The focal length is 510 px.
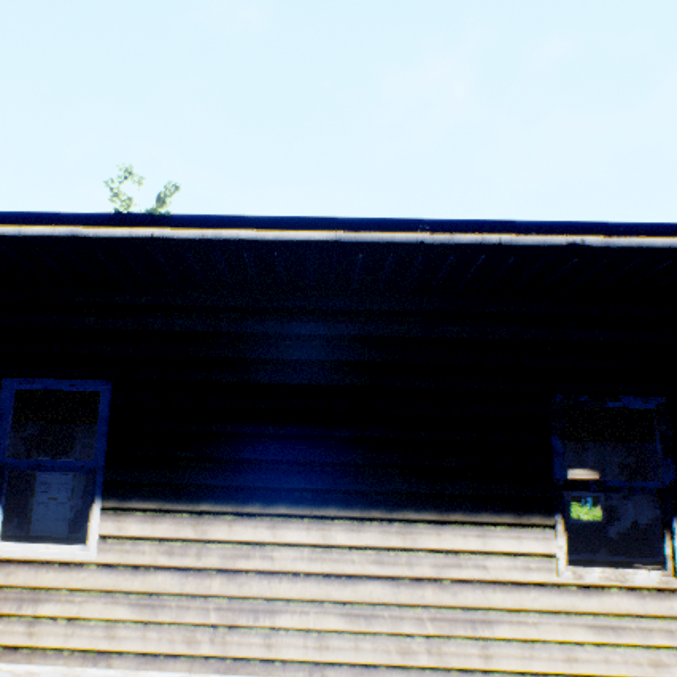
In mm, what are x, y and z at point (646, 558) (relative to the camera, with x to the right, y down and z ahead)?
(8268, 5991, 13877)

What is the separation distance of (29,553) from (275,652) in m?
2.31

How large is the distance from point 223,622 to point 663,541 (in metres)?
3.84

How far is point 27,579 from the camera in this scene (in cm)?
398

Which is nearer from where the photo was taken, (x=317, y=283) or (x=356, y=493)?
(x=356, y=493)

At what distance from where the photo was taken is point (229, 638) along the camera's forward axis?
13.0ft

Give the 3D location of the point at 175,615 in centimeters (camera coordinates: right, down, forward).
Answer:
(-139, 236, 397)

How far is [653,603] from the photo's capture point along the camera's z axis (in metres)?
4.25

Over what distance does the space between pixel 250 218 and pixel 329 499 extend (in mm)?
2410

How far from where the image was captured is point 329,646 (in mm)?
3984

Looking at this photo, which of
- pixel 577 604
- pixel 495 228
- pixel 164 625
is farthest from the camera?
pixel 577 604

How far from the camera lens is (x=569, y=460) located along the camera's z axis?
14.5m

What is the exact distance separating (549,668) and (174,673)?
3.11m

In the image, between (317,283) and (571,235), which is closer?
(571,235)

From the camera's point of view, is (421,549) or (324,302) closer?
(421,549)

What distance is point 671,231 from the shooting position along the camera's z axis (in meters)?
3.76

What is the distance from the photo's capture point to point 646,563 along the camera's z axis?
13.6m

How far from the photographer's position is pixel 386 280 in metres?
4.67

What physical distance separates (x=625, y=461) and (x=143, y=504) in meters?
14.3

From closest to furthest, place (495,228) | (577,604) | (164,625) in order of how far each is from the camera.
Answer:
(495,228)
(164,625)
(577,604)

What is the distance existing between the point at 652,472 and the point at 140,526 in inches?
585

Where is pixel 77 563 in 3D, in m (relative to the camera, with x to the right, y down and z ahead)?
(-2.29, 1.95, 4.04)

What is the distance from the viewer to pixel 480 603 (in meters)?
4.16
